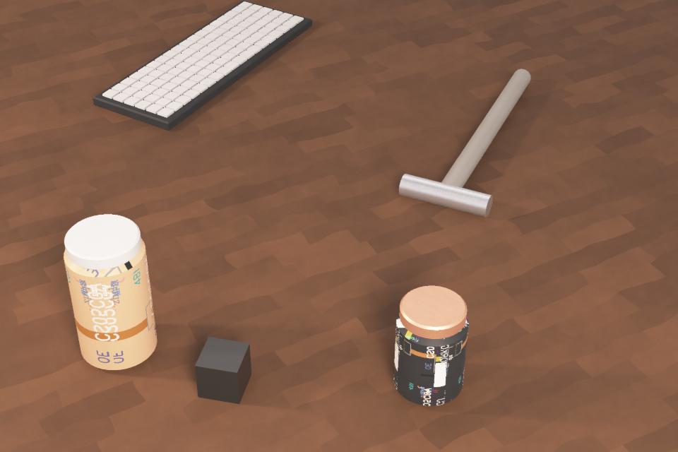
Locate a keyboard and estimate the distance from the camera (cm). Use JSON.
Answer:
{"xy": [202, 65], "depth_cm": 159.5}

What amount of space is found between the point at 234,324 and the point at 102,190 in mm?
306

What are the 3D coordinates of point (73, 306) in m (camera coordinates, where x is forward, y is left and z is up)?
(1.090, 0.259, -0.079)

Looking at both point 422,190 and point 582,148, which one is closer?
point 422,190

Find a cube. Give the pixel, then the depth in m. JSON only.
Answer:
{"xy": [223, 370], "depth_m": 1.063}

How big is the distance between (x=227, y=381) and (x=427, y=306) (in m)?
0.206

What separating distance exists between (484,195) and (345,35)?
0.488m

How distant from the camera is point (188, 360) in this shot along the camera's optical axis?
3.721ft

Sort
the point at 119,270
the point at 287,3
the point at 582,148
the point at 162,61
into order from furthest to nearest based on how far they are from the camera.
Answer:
the point at 287,3 → the point at 162,61 → the point at 582,148 → the point at 119,270

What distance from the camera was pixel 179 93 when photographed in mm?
1533

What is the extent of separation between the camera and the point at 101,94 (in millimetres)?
1533

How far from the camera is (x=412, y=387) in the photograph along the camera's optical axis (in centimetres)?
106.9

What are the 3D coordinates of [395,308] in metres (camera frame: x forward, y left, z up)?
(1.200, -0.061, -0.088)

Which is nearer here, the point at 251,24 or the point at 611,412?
the point at 611,412

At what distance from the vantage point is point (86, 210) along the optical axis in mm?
1341

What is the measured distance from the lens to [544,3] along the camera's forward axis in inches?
70.86

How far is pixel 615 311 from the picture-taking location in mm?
1197

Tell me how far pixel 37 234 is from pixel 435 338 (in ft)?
1.734

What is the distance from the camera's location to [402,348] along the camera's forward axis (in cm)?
105.3
